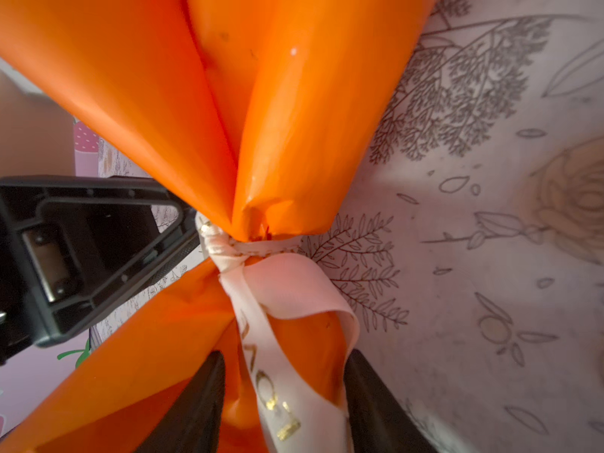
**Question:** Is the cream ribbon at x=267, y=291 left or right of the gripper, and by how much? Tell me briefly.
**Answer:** For the cream ribbon at x=267, y=291: 0.2 inches left.

